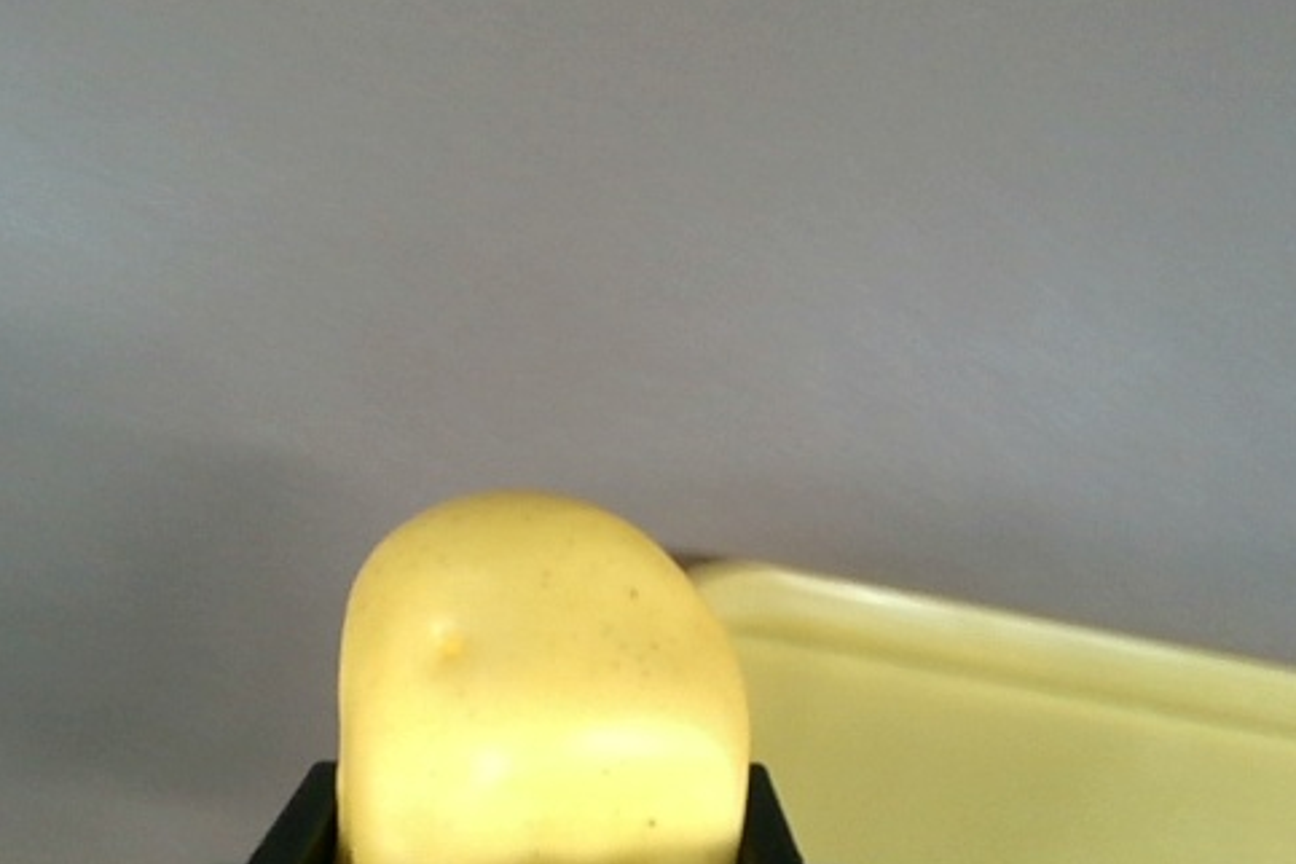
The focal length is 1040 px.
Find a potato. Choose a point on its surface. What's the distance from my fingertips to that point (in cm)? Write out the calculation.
Where the fingertips would meet: at (541, 860), depth ≈ 16.4 cm
Potato: at (537, 752), depth ≈ 11.6 cm
Forward = object depth - fingertip depth = 11.6 - 16.4 = -4.8 cm
Right of the fingertips ≈ 0.3 cm
Down from the fingertips ≈ -3.0 cm
Distance = √(forward² + right² + down²) = √((-4.8)² + 0.3² + (-3.0)²) = 5.7 cm
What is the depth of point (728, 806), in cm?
12.7
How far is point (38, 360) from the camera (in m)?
0.27
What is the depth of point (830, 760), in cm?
30.0
